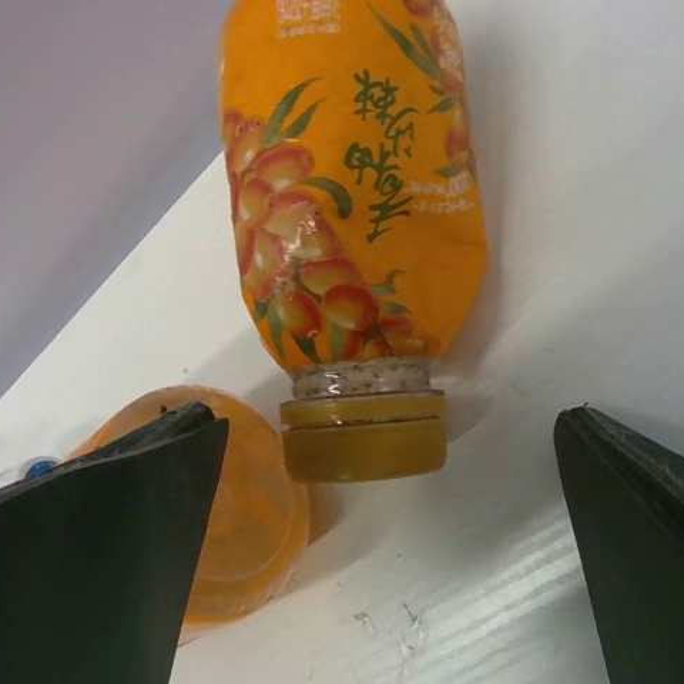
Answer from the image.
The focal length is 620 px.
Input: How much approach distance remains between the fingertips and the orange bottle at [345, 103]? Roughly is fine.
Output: 0.04 meters
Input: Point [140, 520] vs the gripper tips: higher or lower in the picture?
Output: lower
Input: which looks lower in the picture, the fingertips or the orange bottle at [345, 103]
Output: the fingertips
